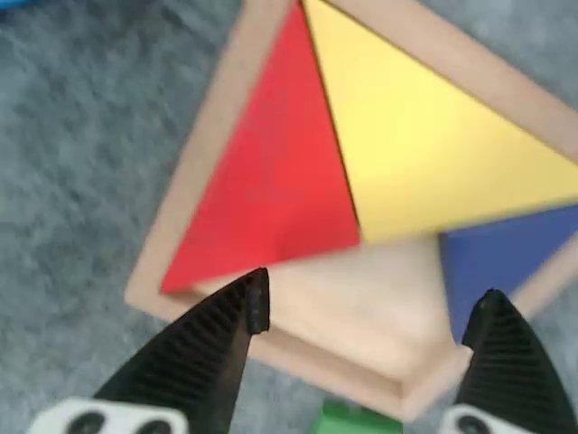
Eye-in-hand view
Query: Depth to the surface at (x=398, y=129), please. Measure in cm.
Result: 11.3 cm
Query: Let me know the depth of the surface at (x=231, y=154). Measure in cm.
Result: 12.2 cm
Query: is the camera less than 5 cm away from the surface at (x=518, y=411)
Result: No
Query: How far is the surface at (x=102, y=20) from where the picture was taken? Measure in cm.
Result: 11.0 cm
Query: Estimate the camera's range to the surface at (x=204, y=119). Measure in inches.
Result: 4.6 in
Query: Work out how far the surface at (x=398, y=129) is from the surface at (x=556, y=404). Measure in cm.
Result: 7.3 cm
